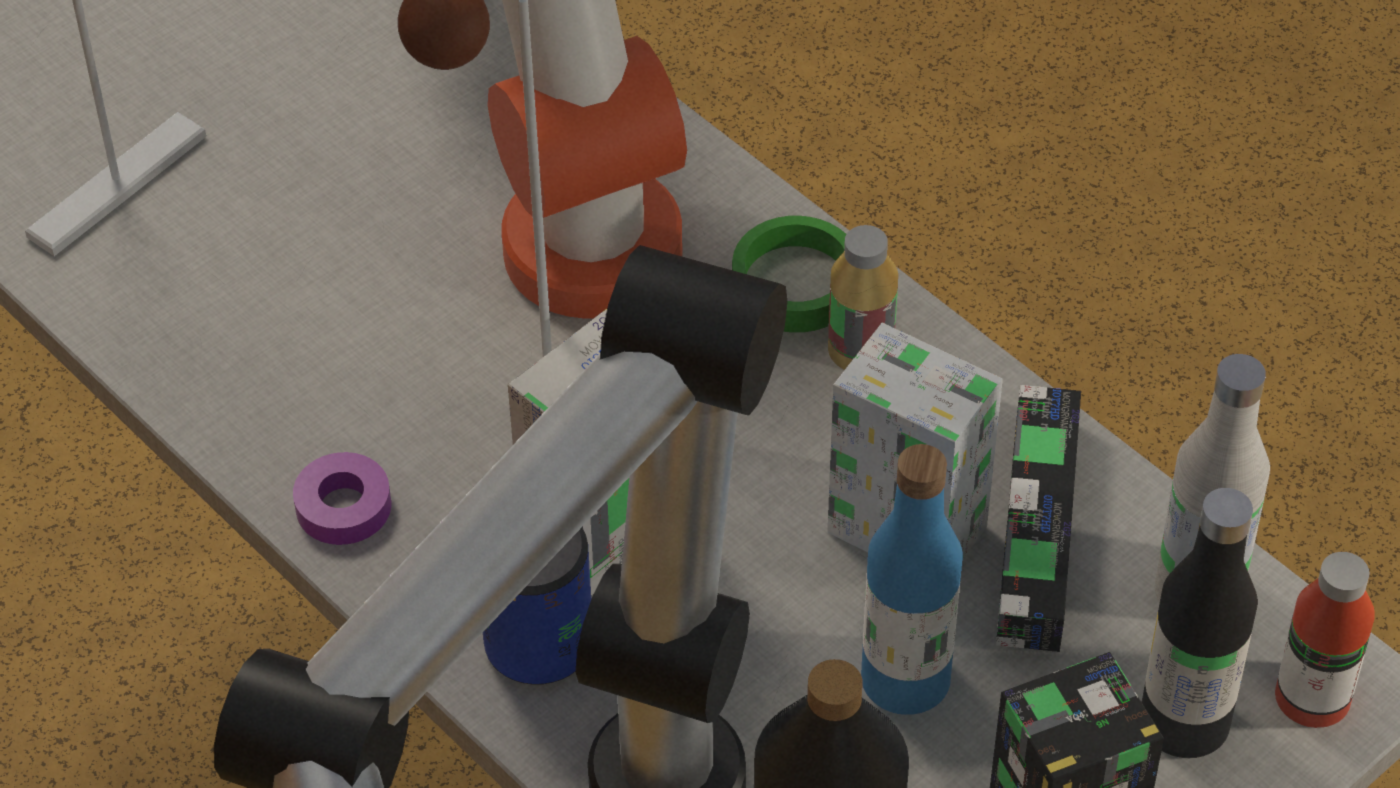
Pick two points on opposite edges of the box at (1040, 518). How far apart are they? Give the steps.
Physical size ≈ 4.3 cm
Edge pixels: (1008, 515), (1071, 521)
Size in the image = √((1071 − 1008)² + (521 − 515)²) = 63 px
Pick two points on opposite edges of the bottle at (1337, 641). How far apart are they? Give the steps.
Physical size ≈ 4.9 cm
Edge pixels: (1289, 629), (1365, 648)
Size in the image = √((1365 − 1289)² + (648 − 629)²) = 78 px
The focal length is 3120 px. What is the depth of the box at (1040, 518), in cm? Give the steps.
Distance = focal length × physical size / size in the image = 3120 × 4.3 / 63 = 213.0 cm
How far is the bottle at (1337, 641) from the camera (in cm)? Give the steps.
Distance = focal length × physical size / size in the image = 3120 × 4.9 / 78 = 196.0 cm
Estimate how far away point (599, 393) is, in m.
1.732
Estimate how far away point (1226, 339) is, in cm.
340.4
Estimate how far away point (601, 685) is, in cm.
188.9
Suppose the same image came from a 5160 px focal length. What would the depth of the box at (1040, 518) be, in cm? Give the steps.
Distance = focal length × physical size / size in the image = 5160 × 4.3 / 63 = 352.2 cm
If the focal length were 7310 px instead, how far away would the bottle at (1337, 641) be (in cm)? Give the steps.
Distance = focal length × physical size / size in the image = 7310 × 4.9 / 78 = 459.2 cm
